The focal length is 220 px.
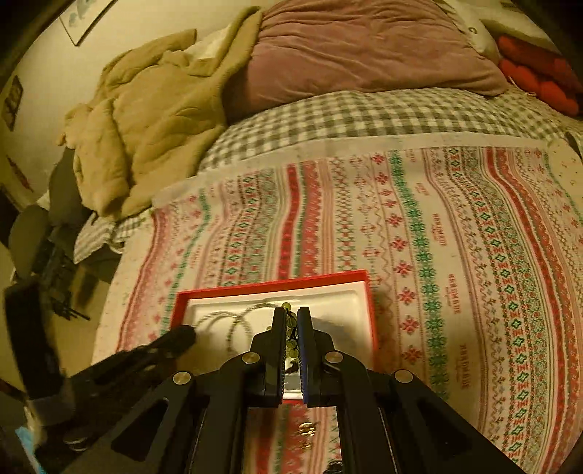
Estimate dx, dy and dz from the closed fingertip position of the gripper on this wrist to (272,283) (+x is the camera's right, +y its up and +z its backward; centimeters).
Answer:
(-1.7, 1.4, -4.6)

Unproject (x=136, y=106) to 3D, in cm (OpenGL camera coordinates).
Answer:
(-50.3, 47.8, -46.9)

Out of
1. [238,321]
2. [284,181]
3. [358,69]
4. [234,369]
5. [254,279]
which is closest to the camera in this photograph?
[234,369]

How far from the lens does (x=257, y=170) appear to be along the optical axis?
324 millimetres

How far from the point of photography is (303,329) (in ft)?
0.339

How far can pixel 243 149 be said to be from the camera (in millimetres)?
359

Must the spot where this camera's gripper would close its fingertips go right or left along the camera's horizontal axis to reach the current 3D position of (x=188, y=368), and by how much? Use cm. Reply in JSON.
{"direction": "left", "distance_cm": 9.5}

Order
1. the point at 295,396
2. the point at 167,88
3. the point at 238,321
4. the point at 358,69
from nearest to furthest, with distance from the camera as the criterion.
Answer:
the point at 295,396 → the point at 238,321 → the point at 358,69 → the point at 167,88

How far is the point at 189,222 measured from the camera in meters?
0.378

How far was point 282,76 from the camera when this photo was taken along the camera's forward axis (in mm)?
411

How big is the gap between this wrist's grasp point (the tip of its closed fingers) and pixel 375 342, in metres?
0.056

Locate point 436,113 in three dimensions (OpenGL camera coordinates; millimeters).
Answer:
(241, 239, -264)

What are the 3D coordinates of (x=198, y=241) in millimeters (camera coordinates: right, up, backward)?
(-145, 22, -324)

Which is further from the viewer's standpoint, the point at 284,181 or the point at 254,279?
the point at 284,181

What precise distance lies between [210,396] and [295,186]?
0.293m

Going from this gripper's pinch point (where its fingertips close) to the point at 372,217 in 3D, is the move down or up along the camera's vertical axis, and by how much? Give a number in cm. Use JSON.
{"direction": "up", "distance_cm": 7.9}

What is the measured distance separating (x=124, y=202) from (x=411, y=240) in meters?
0.647

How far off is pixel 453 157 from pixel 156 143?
642 millimetres

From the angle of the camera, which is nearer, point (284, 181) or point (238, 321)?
point (238, 321)

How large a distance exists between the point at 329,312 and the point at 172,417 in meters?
0.136

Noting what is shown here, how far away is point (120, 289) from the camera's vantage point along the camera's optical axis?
376 mm

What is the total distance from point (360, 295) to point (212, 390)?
12.8cm

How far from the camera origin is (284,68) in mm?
399

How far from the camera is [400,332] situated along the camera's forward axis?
17.4 centimetres

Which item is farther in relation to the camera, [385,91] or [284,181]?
[385,91]

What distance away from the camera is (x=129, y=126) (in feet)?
1.569

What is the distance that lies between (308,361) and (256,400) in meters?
0.026
